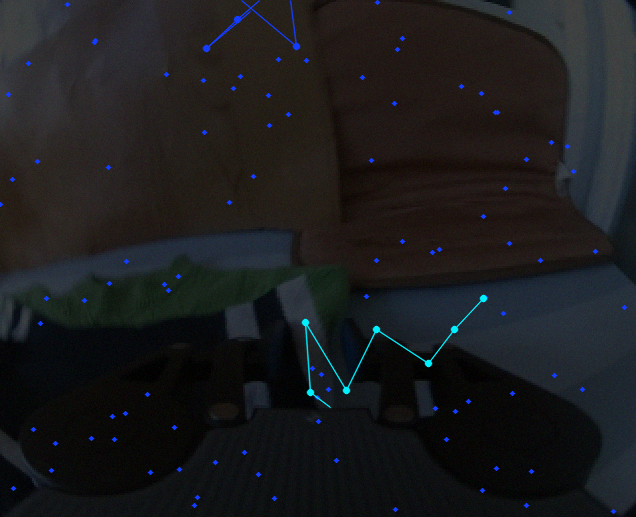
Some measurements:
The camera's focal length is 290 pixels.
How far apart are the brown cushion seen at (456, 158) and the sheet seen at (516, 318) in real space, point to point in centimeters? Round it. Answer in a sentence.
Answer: I'd say 19 cm.
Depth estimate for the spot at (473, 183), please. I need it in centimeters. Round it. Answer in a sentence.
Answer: The depth is 29 cm.
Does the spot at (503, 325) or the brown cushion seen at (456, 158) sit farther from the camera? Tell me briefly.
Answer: The brown cushion seen at (456, 158), I'd say.
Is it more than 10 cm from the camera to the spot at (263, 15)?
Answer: yes
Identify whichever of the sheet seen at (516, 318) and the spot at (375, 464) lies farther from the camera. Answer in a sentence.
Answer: The sheet seen at (516, 318), it's more distant.
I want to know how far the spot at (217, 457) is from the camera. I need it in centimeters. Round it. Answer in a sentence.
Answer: The camera is 4 cm from the spot at (217, 457).
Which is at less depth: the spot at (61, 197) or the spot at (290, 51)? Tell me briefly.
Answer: Going with the spot at (290, 51).
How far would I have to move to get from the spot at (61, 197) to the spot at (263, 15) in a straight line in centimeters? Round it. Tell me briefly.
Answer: About 35 cm apart.
